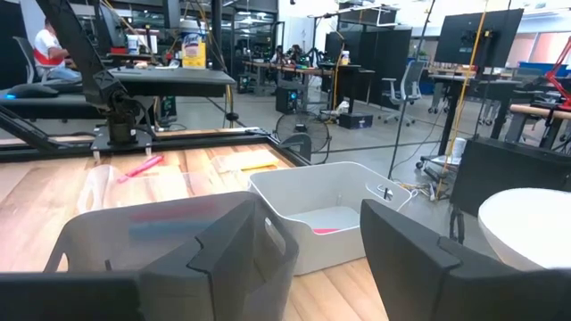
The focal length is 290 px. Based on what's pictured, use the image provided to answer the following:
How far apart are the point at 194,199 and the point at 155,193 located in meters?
0.22

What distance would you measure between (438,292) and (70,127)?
1.15m

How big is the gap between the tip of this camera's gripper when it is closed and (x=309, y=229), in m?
0.22

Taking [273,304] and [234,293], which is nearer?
[234,293]

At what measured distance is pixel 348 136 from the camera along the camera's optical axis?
4.42 meters

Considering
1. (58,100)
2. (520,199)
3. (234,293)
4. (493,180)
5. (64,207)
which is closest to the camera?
(234,293)

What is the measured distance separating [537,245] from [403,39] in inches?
198.06

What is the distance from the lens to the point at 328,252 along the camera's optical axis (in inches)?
13.58

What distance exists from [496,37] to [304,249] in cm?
283.1

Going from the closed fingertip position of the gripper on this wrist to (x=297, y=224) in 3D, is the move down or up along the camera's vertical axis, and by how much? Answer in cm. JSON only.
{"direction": "down", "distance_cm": 4.8}

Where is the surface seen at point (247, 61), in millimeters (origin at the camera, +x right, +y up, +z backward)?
(-634, 1835, -5250)

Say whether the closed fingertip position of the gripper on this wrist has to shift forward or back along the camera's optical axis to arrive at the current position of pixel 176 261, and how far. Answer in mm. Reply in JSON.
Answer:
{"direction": "back", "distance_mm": 48}

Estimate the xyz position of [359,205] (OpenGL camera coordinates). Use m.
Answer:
(0.129, -0.071, -0.481)

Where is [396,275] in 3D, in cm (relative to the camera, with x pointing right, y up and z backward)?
(3.2, -3.1, -8.0)

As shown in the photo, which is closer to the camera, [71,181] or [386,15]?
[71,181]

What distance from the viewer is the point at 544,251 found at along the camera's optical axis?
15.1cm

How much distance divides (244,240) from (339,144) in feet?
13.26

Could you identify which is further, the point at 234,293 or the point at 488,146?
the point at 488,146

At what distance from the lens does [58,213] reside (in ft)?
1.42

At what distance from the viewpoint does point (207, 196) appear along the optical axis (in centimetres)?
34.2

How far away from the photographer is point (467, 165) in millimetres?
2192

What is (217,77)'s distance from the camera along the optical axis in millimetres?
1127

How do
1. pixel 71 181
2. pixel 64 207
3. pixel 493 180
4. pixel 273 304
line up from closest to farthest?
pixel 273 304 < pixel 64 207 < pixel 71 181 < pixel 493 180

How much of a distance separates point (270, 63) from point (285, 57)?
0.28 m

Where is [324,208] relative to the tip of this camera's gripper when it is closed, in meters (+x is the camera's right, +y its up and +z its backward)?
(0.061, -0.060, -0.387)

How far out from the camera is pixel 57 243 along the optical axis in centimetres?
25.1

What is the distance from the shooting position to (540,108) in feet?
7.63
